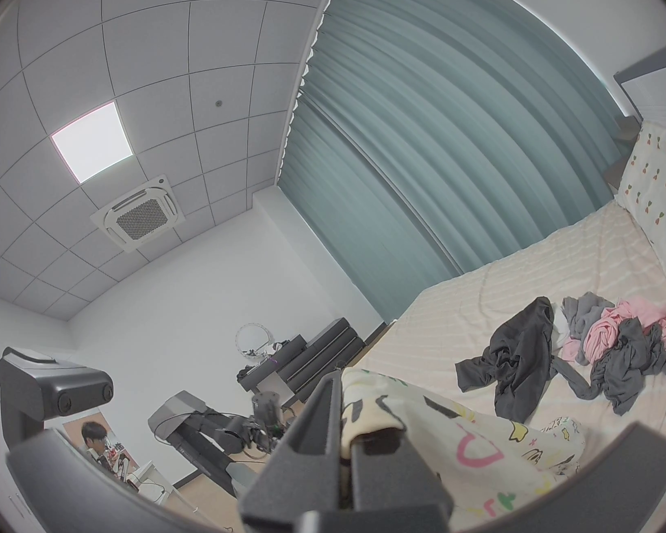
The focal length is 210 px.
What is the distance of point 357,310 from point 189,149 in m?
2.956

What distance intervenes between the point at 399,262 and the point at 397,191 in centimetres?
80.6

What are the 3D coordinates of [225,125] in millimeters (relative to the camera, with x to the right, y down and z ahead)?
(-1132, -1464, 1803)

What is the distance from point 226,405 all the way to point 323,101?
3.871m

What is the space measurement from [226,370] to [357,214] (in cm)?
269.7

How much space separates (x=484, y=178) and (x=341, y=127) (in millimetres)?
1396

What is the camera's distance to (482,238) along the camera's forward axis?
1.419 m

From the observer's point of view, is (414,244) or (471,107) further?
(414,244)

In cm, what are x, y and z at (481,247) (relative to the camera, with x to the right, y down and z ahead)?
(118.8, -14.6, 145.9)

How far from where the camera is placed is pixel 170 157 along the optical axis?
64.87 inches

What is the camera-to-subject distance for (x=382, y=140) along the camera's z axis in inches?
63.87

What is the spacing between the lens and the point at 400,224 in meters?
1.986

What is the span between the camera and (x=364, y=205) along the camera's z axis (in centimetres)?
221.2

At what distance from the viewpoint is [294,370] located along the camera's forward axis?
2508mm

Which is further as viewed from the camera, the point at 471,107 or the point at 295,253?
the point at 295,253

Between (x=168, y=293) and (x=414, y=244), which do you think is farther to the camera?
(x=168, y=293)

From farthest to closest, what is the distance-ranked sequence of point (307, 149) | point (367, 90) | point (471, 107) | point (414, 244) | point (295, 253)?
1. point (295, 253)
2. point (307, 149)
3. point (414, 244)
4. point (367, 90)
5. point (471, 107)

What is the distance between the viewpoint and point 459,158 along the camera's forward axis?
1245 millimetres

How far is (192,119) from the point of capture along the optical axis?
1.475 metres

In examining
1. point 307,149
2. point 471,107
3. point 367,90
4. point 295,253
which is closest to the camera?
point 471,107

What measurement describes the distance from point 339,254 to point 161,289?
2763mm

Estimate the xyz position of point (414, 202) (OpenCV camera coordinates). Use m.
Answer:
(0.718, -0.563, 1.741)

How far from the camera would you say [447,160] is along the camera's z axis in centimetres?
132.0
